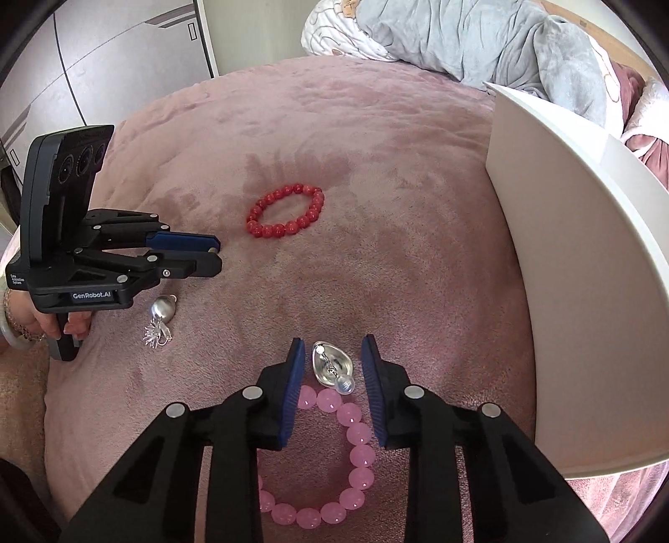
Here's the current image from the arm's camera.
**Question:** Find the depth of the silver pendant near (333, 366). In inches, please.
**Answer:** Its depth is about 4.8 in.

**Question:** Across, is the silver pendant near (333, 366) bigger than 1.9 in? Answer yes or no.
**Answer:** no

